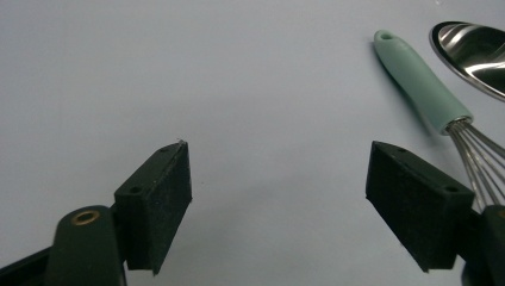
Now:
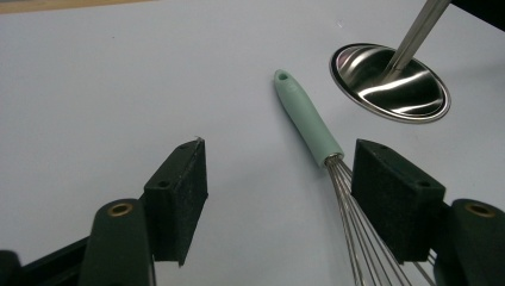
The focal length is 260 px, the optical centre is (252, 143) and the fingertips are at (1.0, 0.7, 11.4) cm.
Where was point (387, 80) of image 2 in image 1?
[502, 58]
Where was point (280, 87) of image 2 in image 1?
[383, 47]
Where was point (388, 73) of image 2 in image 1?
[504, 51]
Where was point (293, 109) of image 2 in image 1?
[401, 69]
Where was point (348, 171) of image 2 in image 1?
[481, 136]
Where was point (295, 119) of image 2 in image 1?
[403, 81]
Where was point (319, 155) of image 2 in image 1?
[438, 120]
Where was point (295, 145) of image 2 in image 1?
[403, 109]
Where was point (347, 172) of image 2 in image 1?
[479, 138]
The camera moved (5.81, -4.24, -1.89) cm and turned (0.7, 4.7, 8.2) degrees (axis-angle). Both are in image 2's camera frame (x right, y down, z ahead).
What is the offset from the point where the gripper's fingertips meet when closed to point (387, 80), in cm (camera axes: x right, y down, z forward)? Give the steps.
Same point in image 1: (502, 58)
Lens distortion: small
Corrected for the turn = (502, 58) rotated by (-0.7, -4.7, -8.2) degrees = (450, 36)
Disparity in x = 450 − 387 = 63 px
Pixels from centre = 450 − 252 = 198 px
Depth = (focal length × move right − pixels from centre × move ahead) ÷ disparity = (260 × 5.81 − 198 × (-1.89)) ÷ 63 = (1510.6 − (-374.22)) ÷ 63 = 1884.82 ÷ 63 = 29.9 cm
Right of the camera ≈ 15.7 cm
Down from the camera ≈ -7.3 cm
Offset = (right, down, depth) − fingertips = (15.7, -7.3, 29.9) − (1.0, 0.7, 11.4) = (14.7, -8.0, 18.5) cm
Between the fingers? no
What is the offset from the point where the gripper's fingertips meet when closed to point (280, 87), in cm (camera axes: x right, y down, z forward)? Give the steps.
Same point in image 1: (383, 47)
Lens distortion: small
Corrected for the turn = (383, 47) rotated by (-0.7, -4.7, -8.2) degrees = (343, 38)
Disparity in x = 343 − 280 = 63 px
Pixels from centre = 343 − 252 = 91 px
Depth = (focal length × move right − pixels from centre × move ahead) ÷ disparity = (260 × 5.81 − 91 × (-1.89)) ÷ 63 = (1510.6 − (-171.99)) ÷ 63 = 1682.59 ÷ 63 = 26.7 cm
Right of the camera = (x − centre x) × depth ÷ focal length = (280 − 252) × 26.7 ÷ 260 = 2.9 cm
Down from the camera = (y − centre y) × depth ÷ focal length = (87 − 143) × 26.7 ÷ 260 = -5.8 cm
Offset = (right, down, depth) − fingertips = (2.9, -5.8, 26.7) − (1.0, 0.7, 11.4) = (1.9, -6.5, 15.3) cm
Between the fingers? no
